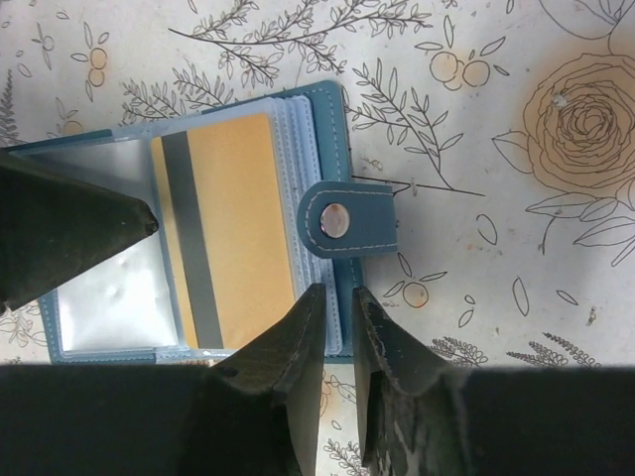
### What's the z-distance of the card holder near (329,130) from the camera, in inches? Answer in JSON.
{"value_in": 5.9}

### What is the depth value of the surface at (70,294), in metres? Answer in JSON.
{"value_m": 0.193}

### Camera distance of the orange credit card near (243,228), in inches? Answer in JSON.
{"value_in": 6.3}

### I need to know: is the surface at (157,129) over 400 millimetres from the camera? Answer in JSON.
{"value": false}

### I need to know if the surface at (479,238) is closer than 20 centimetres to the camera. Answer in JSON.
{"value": true}

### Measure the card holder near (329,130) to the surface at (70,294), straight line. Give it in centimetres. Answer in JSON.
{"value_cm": 13.5}

